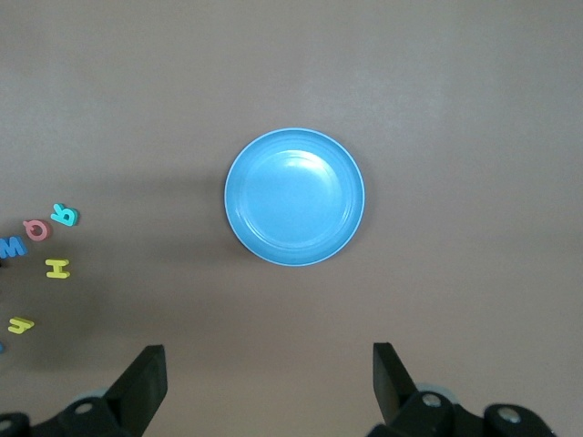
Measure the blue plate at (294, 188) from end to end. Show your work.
True span ≈ 19.6 cm
Opposite edges: (225, 197), (363, 197)
Apparent span = 363 - 225 = 138 px
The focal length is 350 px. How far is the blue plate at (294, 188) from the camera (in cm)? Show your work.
Depth = focal length · true span / apparent span = 350 · 19.6 / 138 = 49.7 cm
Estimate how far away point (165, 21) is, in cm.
47.8
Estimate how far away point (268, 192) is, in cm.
51.4
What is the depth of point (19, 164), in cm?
52.1
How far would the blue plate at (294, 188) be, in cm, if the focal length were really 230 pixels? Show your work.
Depth = focal length · true span / apparent span = 230 · 19.6 / 138 = 32.7 cm
